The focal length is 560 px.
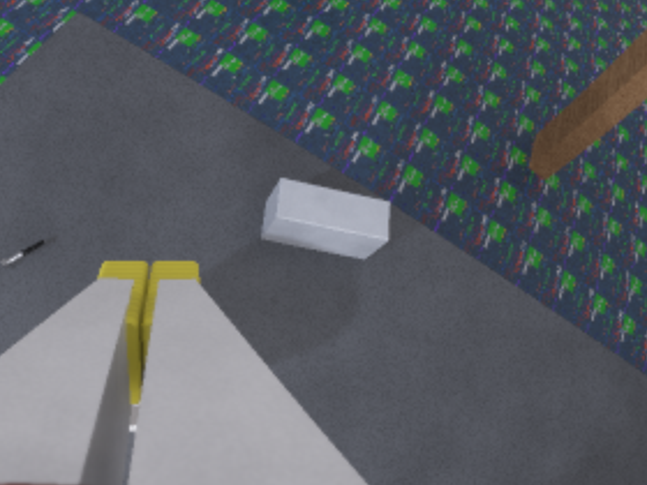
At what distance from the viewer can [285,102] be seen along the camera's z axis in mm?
1651

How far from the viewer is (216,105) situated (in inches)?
18.58

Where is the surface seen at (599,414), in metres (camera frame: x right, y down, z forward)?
(0.281, 0.179, 0.502)

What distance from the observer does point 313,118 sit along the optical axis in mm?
1663

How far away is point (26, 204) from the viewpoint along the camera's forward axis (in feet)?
1.265

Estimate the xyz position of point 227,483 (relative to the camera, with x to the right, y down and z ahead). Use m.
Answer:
(-0.009, 0.028, 0.059)

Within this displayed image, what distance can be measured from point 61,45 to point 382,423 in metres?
0.430

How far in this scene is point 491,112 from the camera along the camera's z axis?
193.5 centimetres

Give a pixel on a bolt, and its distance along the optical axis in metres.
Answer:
[21, 255], 0.367 metres

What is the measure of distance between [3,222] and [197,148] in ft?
0.564

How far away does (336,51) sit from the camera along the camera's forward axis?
5.876 feet

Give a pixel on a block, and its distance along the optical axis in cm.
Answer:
[326,220], 41.4 cm

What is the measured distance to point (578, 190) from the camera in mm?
1957

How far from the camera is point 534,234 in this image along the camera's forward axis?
5.929ft
